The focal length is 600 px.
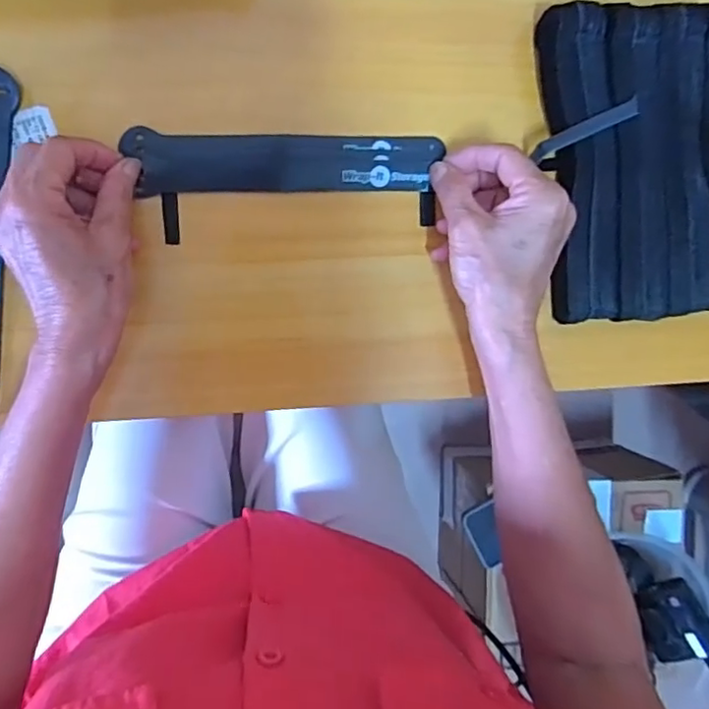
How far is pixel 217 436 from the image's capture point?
0.493 metres

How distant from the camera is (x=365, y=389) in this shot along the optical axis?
0.415 m

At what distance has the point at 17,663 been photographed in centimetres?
30.8

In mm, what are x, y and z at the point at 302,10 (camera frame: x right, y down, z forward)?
(-32, -212, 350)

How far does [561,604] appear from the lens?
0.357 meters

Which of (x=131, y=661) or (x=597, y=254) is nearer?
(x=131, y=661)

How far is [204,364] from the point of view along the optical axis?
14.72 inches

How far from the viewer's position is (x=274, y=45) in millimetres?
349

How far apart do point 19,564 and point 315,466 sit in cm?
22.1

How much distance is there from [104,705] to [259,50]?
33.9 cm

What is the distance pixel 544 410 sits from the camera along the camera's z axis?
0.349m

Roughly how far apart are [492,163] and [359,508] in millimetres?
278

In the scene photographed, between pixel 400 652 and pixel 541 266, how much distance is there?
0.213m

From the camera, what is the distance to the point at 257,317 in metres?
0.379

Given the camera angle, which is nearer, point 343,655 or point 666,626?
point 343,655

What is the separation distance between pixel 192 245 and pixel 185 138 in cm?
6.4

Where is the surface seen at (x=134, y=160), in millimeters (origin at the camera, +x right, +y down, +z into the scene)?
(-127, -112, 330)

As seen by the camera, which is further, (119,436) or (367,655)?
(119,436)

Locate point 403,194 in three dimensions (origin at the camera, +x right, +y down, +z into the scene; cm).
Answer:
(3.1, -10.3, 37.6)

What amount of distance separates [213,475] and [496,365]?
0.261 metres

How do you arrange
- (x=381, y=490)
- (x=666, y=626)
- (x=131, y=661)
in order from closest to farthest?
1. (x=131, y=661)
2. (x=381, y=490)
3. (x=666, y=626)

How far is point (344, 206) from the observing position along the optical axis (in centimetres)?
37.3

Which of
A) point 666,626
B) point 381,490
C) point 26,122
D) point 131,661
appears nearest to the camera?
point 131,661
